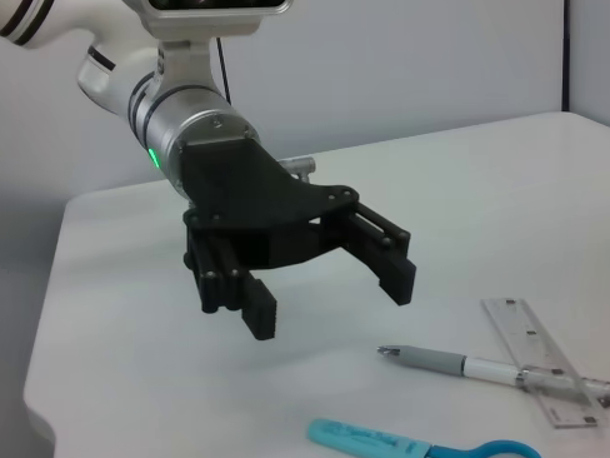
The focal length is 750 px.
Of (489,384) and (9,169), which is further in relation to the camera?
(9,169)

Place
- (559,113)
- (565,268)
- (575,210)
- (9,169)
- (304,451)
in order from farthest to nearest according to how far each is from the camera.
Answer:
(559,113) → (9,169) → (575,210) → (565,268) → (304,451)

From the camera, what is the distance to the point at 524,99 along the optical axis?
927 mm

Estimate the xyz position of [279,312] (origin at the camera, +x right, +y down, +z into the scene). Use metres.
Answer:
(-0.018, 0.060, 0.542)

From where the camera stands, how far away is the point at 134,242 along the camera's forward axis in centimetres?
69.5

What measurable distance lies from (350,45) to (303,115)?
0.10 m

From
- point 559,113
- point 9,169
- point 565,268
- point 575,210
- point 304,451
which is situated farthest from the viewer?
point 559,113

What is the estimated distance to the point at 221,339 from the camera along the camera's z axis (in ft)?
1.69

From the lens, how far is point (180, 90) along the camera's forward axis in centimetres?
43.7

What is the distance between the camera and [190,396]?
45.8 centimetres

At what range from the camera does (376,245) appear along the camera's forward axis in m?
0.36

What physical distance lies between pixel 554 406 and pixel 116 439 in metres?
0.24

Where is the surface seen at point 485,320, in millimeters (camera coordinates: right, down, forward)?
(119, 61, 500)

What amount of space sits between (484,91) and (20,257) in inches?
22.60

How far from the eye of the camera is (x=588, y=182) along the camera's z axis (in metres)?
0.71

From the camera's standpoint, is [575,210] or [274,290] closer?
[274,290]

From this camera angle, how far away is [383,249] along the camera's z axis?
36.3cm

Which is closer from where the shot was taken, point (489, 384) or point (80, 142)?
point (489, 384)

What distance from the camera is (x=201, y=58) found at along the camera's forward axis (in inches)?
17.16

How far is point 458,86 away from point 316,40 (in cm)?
18.2

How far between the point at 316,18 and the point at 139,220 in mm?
310

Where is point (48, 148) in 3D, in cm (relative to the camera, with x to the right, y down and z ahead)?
(-27.6, -8.7, 82.2)

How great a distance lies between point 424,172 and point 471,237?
0.17 meters
